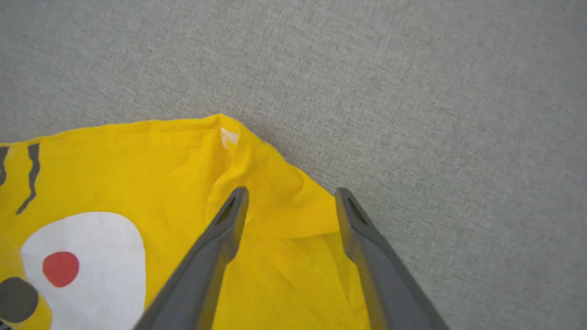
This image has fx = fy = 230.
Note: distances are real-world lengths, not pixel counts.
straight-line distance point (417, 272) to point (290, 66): 15.2 cm.
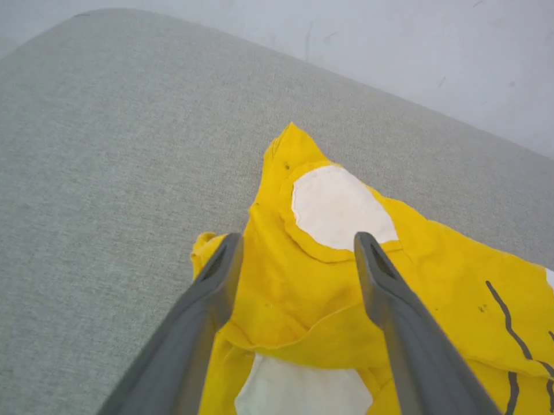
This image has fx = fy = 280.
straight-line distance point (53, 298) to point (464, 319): 24.3 cm.
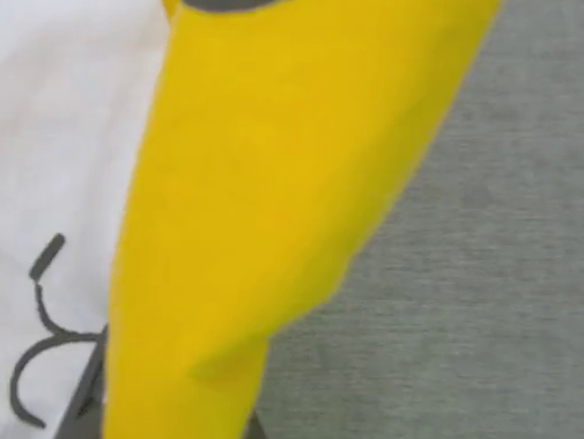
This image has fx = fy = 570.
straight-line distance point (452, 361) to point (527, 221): 3.8 cm.
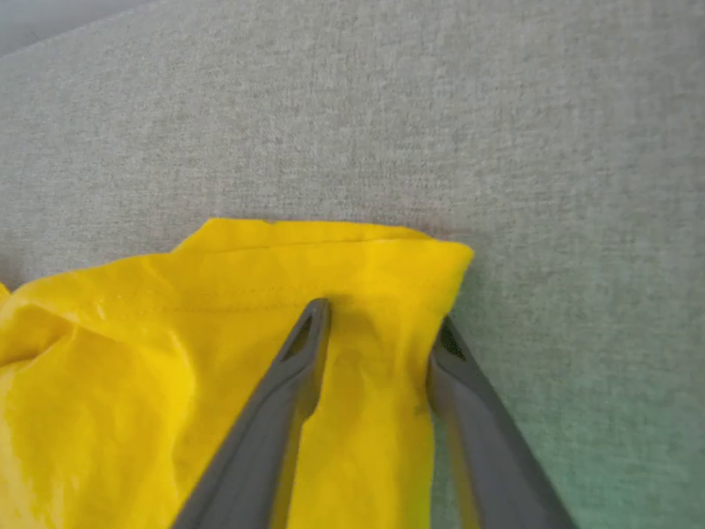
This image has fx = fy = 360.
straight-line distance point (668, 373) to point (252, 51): 16.1 cm.
